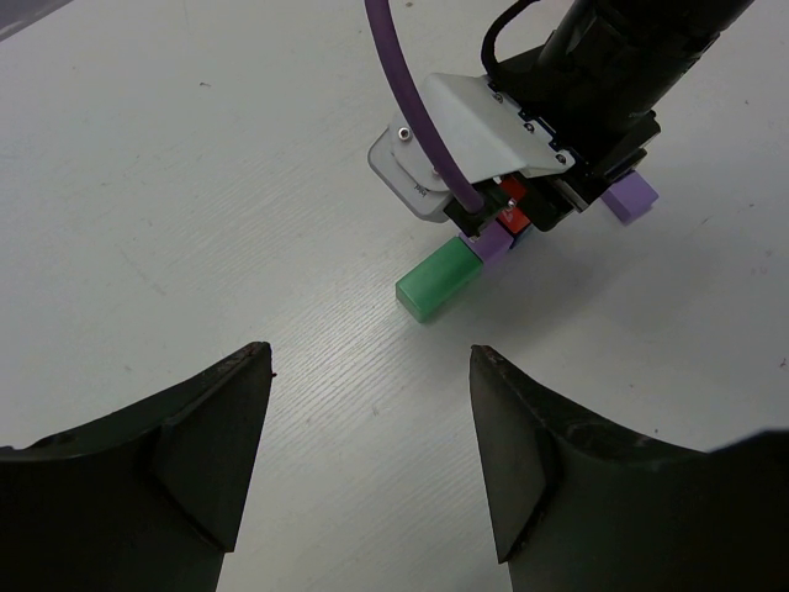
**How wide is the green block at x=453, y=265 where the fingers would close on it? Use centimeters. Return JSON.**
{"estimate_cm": 3.3}

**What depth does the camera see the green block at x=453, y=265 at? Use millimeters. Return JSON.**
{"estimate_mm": 351}

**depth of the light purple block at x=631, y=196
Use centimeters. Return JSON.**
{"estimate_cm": 37.8}

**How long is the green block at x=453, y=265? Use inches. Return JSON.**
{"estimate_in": 2.5}

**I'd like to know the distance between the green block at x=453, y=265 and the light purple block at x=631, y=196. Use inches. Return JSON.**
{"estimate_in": 6.2}

